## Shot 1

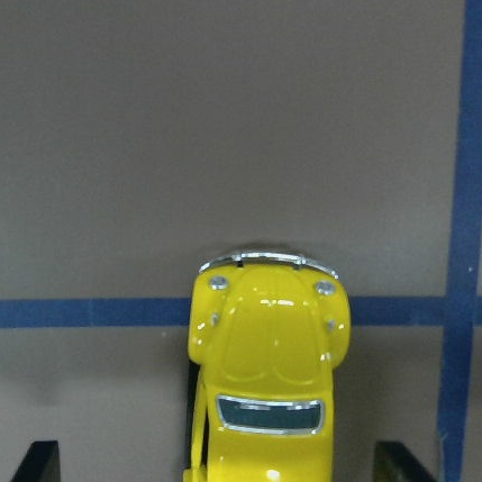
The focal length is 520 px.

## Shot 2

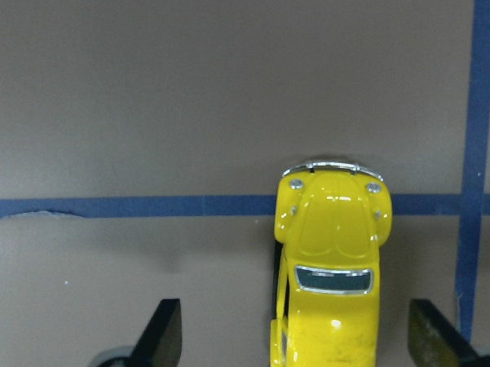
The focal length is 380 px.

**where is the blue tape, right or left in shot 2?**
Right.

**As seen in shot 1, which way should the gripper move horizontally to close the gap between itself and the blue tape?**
Right.

